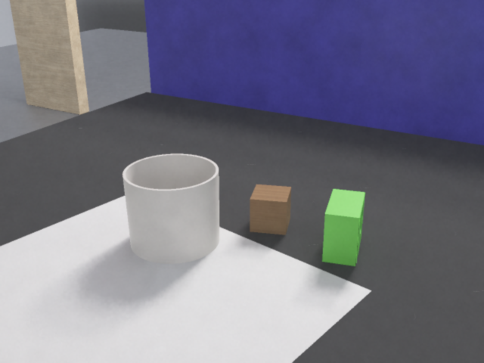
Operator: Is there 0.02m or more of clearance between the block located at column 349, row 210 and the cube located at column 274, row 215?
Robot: yes
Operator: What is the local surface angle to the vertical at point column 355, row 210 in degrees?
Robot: 90 deg
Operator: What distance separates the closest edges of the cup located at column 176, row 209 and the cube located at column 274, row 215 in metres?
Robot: 0.03m
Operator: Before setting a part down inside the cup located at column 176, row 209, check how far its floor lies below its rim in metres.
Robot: 0.08m
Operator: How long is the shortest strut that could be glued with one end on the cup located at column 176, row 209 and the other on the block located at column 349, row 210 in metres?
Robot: 0.11m
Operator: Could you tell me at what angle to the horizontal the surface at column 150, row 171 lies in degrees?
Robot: 89 deg
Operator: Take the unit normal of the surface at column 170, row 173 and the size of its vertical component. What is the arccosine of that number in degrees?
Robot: 89 deg
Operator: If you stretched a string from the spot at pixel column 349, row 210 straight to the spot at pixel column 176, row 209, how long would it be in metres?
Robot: 0.17m
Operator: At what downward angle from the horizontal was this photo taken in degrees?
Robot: 24 deg
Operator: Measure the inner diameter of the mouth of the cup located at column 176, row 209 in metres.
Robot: 0.09m
